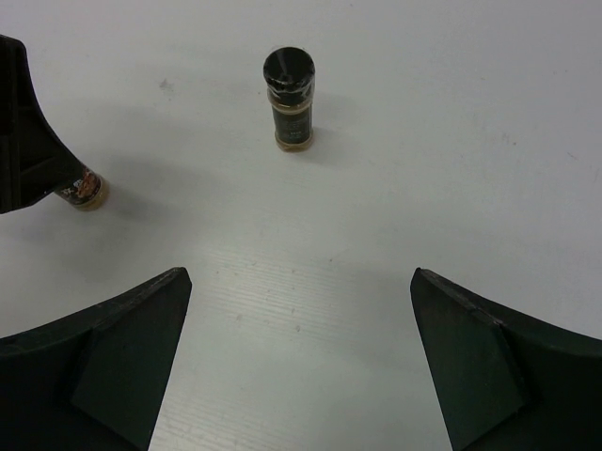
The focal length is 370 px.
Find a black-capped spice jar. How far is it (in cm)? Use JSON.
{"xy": [289, 70], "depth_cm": 28.5}
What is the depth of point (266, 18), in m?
0.442
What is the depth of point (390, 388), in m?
0.301
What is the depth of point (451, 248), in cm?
33.9
